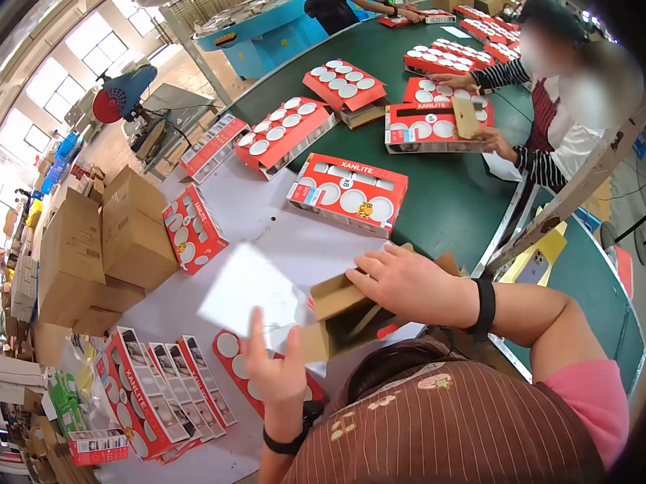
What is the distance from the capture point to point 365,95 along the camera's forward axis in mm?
815

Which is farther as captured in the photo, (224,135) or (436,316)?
(224,135)

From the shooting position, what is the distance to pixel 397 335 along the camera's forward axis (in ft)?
1.894

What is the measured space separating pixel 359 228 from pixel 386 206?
9.7 cm

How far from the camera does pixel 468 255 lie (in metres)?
0.608

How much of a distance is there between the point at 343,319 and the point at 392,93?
3.653 feet

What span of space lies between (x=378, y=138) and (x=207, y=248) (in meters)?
0.712

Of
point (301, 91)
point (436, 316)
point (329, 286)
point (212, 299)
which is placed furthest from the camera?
point (301, 91)

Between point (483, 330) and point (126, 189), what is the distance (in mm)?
1044

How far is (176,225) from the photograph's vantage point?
79.2cm

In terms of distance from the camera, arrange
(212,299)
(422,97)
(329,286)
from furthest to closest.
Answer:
(422,97) > (329,286) > (212,299)

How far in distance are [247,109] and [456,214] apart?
1032mm

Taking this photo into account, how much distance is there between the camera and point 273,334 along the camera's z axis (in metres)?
0.313

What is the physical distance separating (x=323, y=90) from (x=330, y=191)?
1.670ft

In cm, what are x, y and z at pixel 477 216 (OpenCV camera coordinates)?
(47.0, -7.9, 64.7)

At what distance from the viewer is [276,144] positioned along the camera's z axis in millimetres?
776

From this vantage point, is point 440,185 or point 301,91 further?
point 301,91

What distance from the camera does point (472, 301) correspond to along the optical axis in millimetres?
242

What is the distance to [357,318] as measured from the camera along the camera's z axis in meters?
0.610

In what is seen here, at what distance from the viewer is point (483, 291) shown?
0.242m

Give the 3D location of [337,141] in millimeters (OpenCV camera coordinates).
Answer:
(59, -375, 878)

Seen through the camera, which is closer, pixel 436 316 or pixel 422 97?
pixel 436 316

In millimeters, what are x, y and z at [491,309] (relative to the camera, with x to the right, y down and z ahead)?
(198, 76, 233)
